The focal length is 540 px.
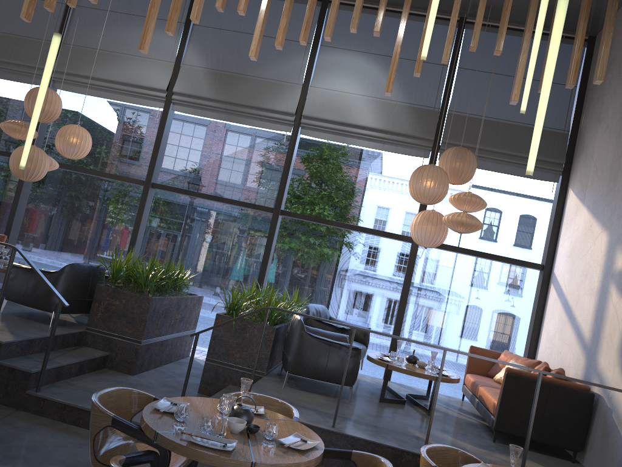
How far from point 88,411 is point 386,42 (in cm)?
631

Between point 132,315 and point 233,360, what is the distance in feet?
4.23

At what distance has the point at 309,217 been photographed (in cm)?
793

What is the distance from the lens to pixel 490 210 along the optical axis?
2431 centimetres

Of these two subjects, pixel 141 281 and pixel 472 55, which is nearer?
pixel 141 281

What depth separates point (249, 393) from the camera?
162 inches

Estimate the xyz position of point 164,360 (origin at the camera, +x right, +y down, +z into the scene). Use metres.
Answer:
(-1.89, 1.64, 6.93)

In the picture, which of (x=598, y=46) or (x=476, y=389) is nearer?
(x=476, y=389)

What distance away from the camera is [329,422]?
181 inches

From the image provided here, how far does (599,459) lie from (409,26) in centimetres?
612

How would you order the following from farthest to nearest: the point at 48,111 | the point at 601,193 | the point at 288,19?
the point at 48,111 → the point at 601,193 → the point at 288,19

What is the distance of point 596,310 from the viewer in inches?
220

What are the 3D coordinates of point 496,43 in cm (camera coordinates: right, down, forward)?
(174, -178, 504)

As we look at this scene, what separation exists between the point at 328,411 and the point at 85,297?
3.20 m

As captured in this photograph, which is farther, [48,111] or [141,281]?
[48,111]

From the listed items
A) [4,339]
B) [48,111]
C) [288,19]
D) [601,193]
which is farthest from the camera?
[48,111]

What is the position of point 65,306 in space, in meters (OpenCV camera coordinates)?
(-2.20, 0.65, 4.83)

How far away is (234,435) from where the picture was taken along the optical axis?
10.0 feet

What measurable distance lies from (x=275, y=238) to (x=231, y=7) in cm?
368

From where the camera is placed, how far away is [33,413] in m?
4.75

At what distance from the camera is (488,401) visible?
563 cm

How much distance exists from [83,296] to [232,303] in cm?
180

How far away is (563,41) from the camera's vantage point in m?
7.70
